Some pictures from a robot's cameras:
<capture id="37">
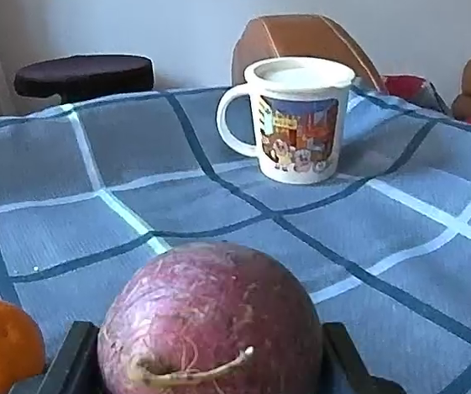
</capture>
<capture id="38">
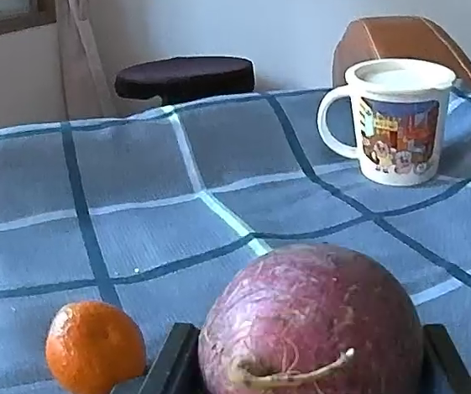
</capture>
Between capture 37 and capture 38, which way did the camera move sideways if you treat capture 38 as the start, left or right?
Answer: Right.
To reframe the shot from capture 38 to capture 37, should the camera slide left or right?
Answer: Right.
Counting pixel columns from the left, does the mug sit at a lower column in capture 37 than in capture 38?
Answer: Yes.
